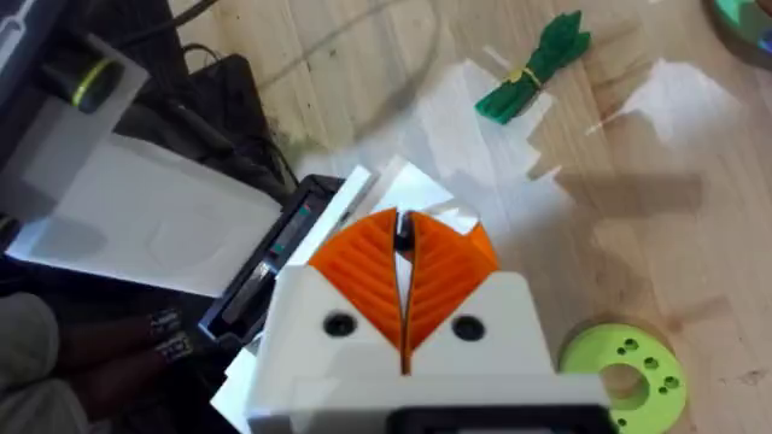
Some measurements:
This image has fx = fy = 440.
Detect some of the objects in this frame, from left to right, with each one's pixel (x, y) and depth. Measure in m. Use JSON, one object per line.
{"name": "black electronic device", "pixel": [239, 315], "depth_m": 0.221}
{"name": "green bundle", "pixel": [561, 42], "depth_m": 0.342}
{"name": "lime green round disc", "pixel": [660, 400], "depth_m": 0.333}

